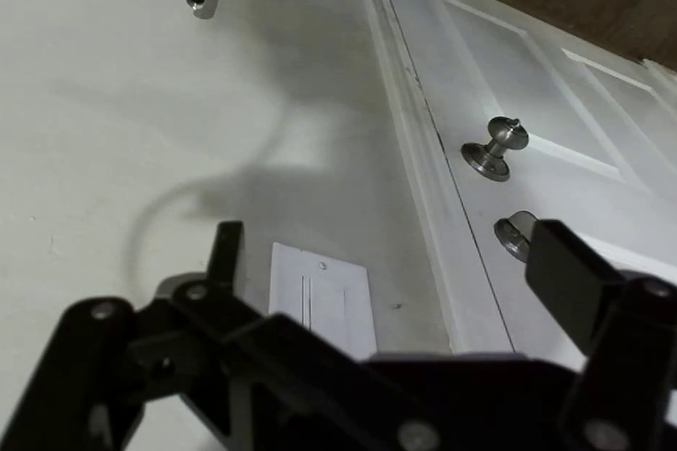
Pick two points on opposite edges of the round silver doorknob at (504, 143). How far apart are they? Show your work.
True size: about 7.5 cm
Endpoints: (476, 170), (523, 127)
Size in the image = sqrt((523 - 476)^2 + (170 - 127)^2) = 64 px
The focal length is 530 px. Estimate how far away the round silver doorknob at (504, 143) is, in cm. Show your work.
Depth = focal length * true size / size in the image = 530 * 7.5 / 64 = 62.1 cm
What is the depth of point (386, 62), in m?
0.766
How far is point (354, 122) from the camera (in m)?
0.603
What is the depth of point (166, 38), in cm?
58.2
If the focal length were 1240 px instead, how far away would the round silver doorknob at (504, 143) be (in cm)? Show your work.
Depth = focal length * true size / size in the image = 1240 * 7.5 / 64 = 145.3 cm
